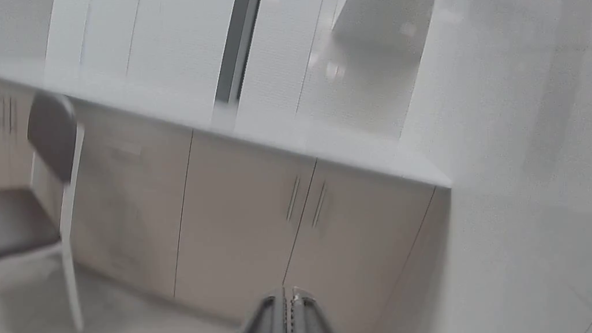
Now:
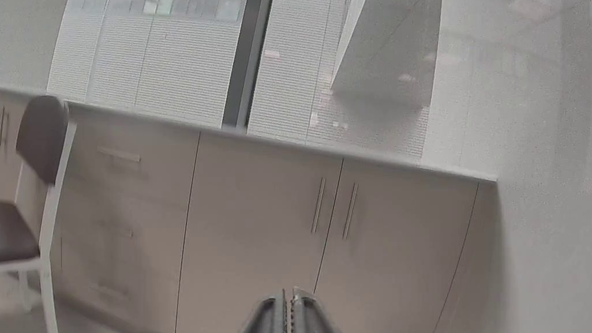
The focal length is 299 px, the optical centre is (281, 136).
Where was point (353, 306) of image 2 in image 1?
[321, 278]
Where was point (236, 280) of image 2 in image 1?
[225, 253]
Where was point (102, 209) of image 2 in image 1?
[109, 192]
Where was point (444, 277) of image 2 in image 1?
[399, 261]
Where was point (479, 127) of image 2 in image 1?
[449, 133]
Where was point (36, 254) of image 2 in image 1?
[58, 240]
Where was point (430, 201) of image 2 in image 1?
[391, 199]
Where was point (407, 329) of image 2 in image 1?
[365, 299]
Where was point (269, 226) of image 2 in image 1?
[252, 211]
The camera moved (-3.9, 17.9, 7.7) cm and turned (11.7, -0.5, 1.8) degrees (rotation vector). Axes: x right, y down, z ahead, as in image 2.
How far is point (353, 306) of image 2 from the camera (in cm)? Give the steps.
In image 1: (321, 278)
Lens distortion: too large to triangulate
Depth ≈ 73.9 cm
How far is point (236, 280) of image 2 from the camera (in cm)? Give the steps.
In image 1: (225, 253)
Lens distortion: too large to triangulate
Depth ≈ 77.2 cm
